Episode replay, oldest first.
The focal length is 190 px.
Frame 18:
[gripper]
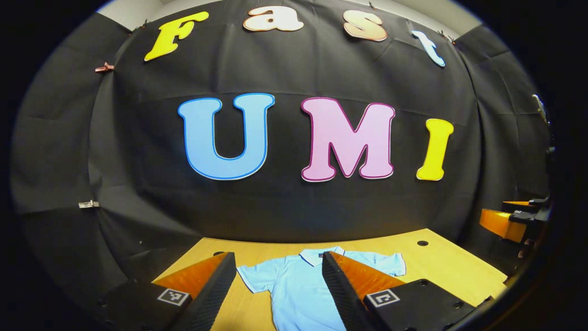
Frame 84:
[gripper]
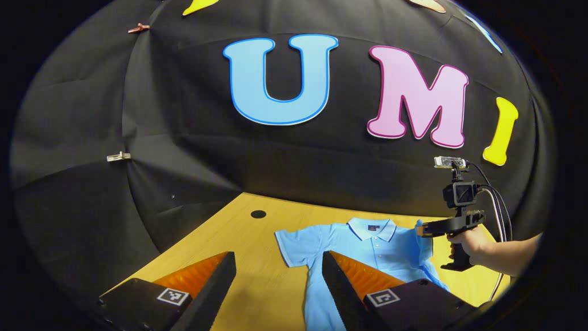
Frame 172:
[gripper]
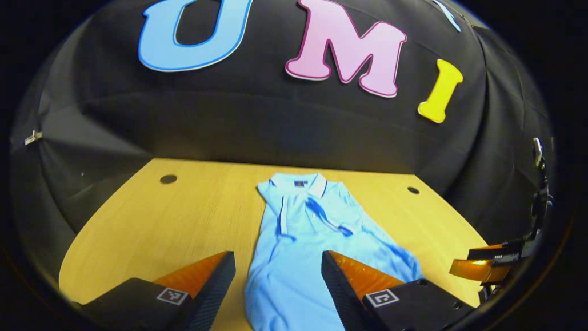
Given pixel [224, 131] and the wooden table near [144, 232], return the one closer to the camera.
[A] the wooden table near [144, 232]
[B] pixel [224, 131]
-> A
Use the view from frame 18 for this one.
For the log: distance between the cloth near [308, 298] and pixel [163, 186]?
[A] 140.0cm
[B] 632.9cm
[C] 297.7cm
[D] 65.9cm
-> D
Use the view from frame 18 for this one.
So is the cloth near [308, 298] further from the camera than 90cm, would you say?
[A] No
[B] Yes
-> A
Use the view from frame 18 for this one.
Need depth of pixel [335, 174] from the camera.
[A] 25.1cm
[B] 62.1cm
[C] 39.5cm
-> B
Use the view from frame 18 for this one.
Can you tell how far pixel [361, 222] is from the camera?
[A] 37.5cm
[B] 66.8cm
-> B
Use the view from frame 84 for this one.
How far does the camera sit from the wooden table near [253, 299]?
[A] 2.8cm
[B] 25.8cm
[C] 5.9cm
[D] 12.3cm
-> B
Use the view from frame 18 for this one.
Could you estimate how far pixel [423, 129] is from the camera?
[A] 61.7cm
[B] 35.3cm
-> A
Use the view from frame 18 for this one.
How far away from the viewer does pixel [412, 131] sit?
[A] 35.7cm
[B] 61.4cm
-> B
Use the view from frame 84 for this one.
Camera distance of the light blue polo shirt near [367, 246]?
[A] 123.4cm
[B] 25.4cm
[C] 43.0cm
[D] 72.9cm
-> C
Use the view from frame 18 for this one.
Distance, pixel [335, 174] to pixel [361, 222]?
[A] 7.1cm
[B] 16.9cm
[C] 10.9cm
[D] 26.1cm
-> D
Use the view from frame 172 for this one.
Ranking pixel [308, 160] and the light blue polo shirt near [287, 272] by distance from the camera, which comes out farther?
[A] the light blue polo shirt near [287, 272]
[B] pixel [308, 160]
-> B
